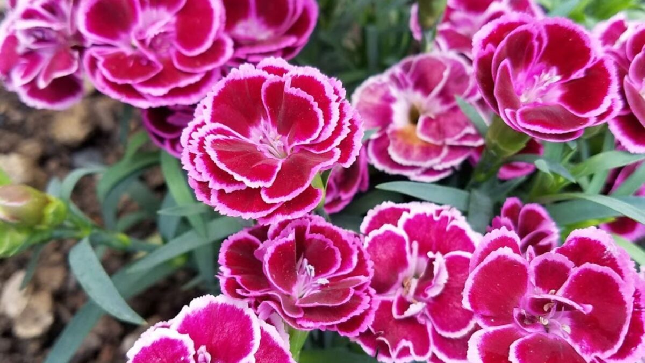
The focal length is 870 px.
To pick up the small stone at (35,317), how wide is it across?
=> 1.0 cm.
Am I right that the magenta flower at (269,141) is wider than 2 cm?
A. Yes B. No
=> A.
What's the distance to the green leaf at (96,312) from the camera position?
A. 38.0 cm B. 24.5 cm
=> B.
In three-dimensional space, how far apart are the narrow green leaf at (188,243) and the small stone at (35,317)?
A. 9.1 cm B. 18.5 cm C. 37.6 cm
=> A.
